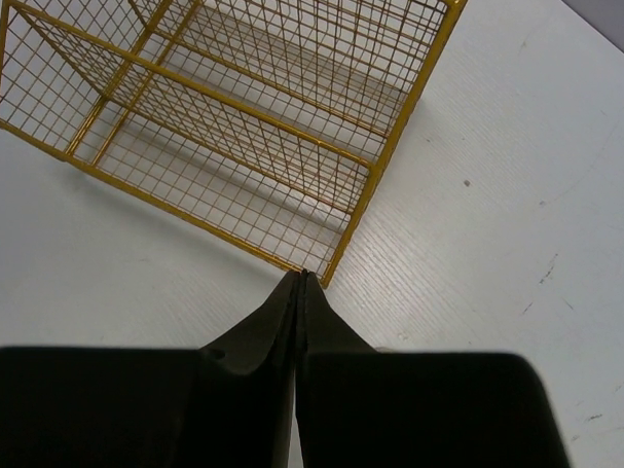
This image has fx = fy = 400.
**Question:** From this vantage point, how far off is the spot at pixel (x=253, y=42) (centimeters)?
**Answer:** 41.0 cm

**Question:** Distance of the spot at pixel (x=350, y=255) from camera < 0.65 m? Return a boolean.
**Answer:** True

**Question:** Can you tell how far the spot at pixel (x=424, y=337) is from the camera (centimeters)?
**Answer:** 36.0 cm

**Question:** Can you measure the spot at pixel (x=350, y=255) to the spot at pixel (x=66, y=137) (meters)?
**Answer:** 0.303 m

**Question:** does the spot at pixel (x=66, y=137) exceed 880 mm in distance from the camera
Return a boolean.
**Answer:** False

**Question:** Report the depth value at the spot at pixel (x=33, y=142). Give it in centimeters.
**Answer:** 30.6 cm

